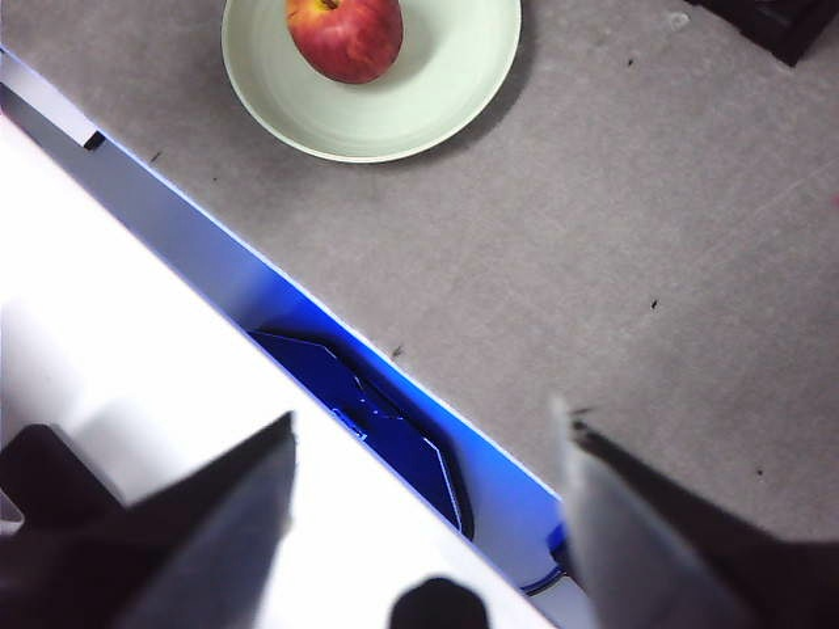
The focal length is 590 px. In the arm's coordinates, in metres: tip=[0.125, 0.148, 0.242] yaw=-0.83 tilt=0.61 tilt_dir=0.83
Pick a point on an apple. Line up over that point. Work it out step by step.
Apple: at (348, 39)
Where the gripper would land: (447, 445)
Offset right in the picture ≈ -0.059 m
Offset up in the picture ≈ 0.232 m
Picture right, in the arm's axes = (cos(yaw), sin(yaw)) = (cos(-0.83), sin(-0.83)) = (0.675, -0.738)
Picture up, in the arm's axes = (-sin(yaw), cos(yaw)) = (0.738, 0.675)
Move = offset right × picture right + offset up × picture up = -0.059 × (0.675, -0.738) + 0.232 × (0.738, 0.675) = (0.131, 0.200) m
Goal = tip + move = (0.125, 0.148) + (0.131, 0.200) = (0.256, 0.348) m
Length of the move = √(0.131² + 0.200²) = 0.239 m
Already lined up (within 0.02 m)? 0.239 ≥ 0.02, so no
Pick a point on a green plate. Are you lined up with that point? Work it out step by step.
Green plate: at (452, 64)
Where the gripper would land: (447, 445)
Offset right in the picture ≈ 0.001 m
Offset up in the picture ≈ 0.252 m
Picture right, in the arm's axes = (cos(yaw), sin(yaw)) = (cos(-0.83), sin(-0.83)) = (0.675, -0.738)
Picture up, in the arm's axes = (-sin(yaw), cos(yaw)) = (0.738, 0.675)
Move = offset right × picture right + offset up × picture up = 0.001 × (0.675, -0.738) + 0.252 × (0.738, 0.675) = (0.187, 0.169) m
Goal = tip + move = (0.125, 0.148) + (0.187, 0.169) = (0.312, 0.317) m
Length of the move = √(0.187² + 0.169²) = 0.252 m
Lined up (within 0.02 m)? 0.252 ≥ 0.02, so no
